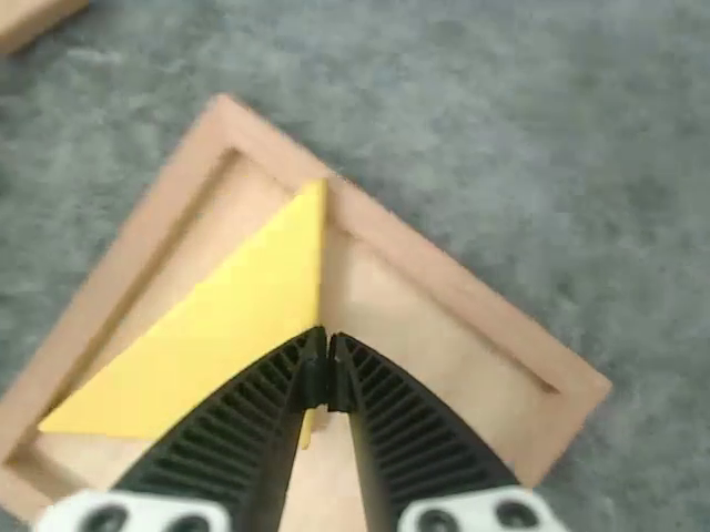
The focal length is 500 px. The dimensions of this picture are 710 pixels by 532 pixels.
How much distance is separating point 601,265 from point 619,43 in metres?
0.060

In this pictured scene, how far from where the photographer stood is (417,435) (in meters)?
0.094

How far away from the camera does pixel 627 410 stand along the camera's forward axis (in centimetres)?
14.2

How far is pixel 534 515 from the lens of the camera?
0.242 ft

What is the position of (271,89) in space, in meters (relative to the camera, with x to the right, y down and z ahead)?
(-0.022, -0.048, 0.143)

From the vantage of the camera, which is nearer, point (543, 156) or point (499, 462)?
point (499, 462)

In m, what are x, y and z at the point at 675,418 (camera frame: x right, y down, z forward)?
(0.092, 0.045, 0.143)

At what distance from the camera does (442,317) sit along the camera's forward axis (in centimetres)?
14.0

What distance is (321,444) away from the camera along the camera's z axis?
5.62 inches

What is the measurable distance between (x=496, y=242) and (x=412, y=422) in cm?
6.3

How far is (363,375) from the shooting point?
0.376 feet

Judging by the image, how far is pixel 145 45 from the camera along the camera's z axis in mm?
144

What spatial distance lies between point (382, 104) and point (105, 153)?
0.081 m

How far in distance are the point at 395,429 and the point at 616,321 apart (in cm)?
8.1

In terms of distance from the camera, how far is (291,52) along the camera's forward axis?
14.2cm

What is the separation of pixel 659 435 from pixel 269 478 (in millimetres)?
116

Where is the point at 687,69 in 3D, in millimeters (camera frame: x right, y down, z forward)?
(91, -52, 136)

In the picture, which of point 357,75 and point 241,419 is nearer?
point 241,419

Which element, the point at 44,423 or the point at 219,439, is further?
the point at 44,423

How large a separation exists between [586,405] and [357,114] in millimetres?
100

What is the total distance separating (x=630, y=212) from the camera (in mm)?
139
